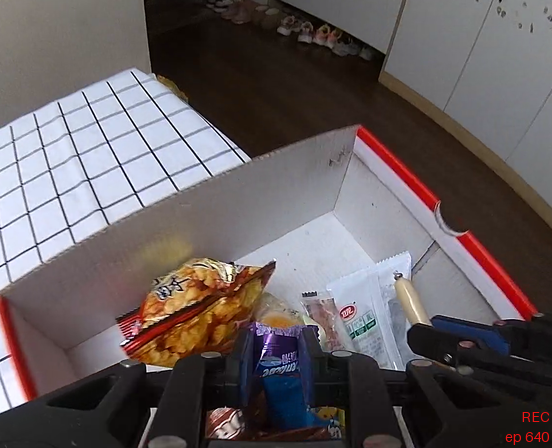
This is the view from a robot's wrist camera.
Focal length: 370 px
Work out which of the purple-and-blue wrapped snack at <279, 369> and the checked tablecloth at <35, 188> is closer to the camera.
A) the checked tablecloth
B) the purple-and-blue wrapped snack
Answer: B
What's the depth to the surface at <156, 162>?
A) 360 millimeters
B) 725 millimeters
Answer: A
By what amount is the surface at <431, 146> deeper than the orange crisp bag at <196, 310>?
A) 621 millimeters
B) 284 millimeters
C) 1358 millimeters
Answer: C
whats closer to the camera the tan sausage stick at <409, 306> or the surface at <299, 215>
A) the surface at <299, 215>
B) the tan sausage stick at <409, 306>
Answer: B
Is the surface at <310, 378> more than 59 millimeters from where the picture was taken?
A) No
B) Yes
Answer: B
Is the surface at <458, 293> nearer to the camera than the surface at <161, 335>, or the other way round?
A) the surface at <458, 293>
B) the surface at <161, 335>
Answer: B
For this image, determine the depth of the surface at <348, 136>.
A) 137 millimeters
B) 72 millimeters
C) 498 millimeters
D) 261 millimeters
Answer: D
